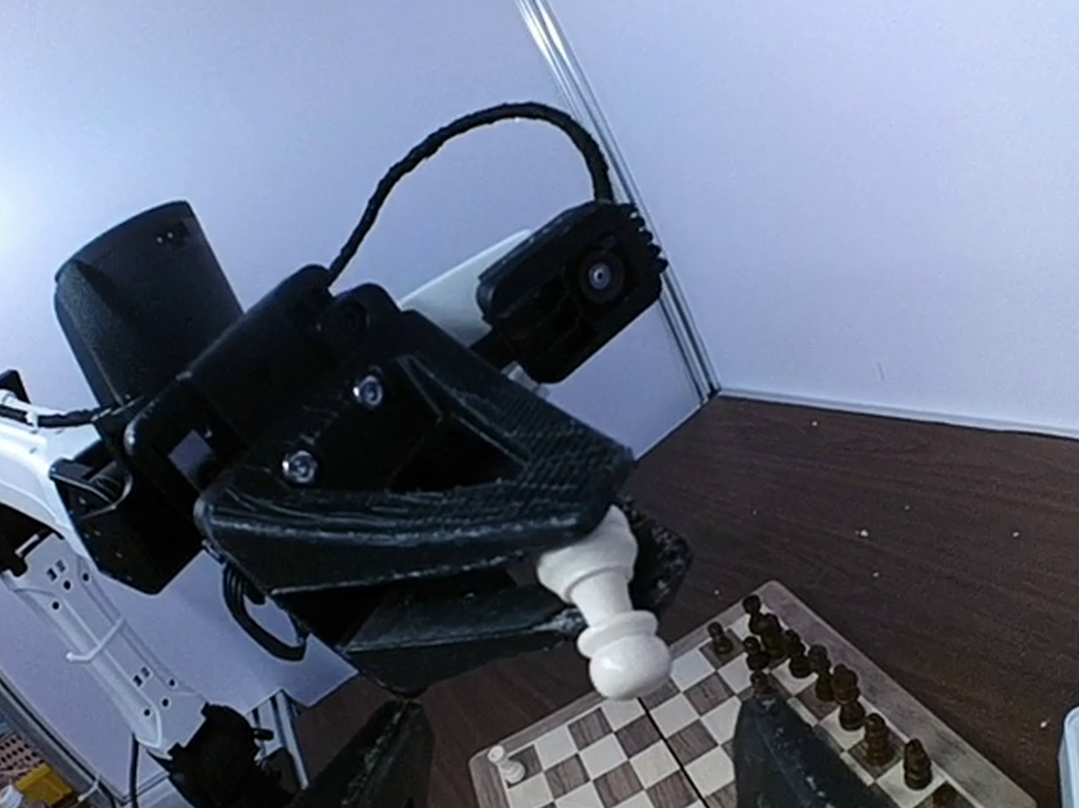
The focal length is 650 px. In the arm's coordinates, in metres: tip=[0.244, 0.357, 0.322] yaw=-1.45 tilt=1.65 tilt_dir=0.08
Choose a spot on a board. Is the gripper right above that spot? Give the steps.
Board: pixel (641, 769)
Going straight down, the gripper lands: below the image
Gap right in the image ≈ -0.081 m
Gap up in the image ≈ 0.210 m
Image right, in the arm's axes = (cos(yaw), sin(yaw)) = (cos(-1.45), sin(-1.45)) = (0.121, -0.993)
Image up, in the arm's axes = (-sin(yaw), cos(yaw)) = (0.993, 0.121)
Move = gap right × image right + gap up × image up = -0.081 × (0.121, -0.993) + 0.210 × (0.993, 0.121) = (0.199, 0.106) m
Target = tip + move = (0.244, 0.357) + (0.199, 0.106) = (0.443, 0.463) m
Distance to move = √(0.199² + 0.106²) = 0.225 m
Lined up (within 0.02 m)? 0.225 ≥ 0.02, so no
